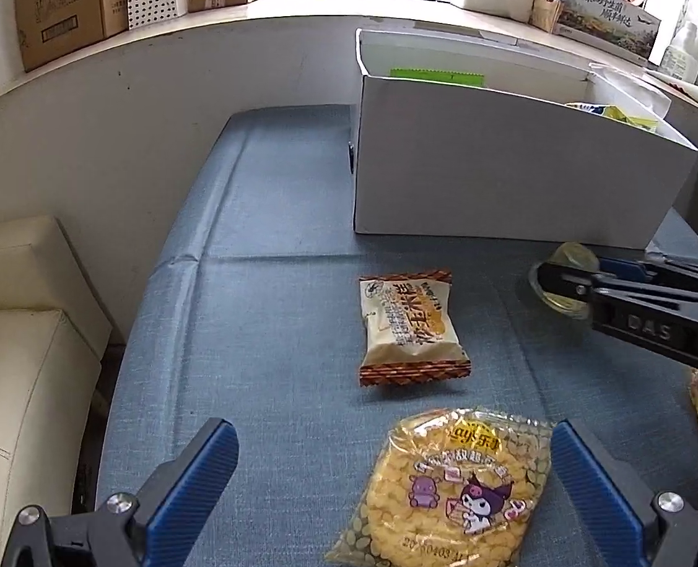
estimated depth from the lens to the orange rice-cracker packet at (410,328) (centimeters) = 20.1
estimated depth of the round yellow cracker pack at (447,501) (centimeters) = 13.8
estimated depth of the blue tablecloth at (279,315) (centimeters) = 23.0
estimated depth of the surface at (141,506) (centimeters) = 6.5
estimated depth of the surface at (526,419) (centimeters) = 16.5
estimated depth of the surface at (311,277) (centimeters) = 25.2
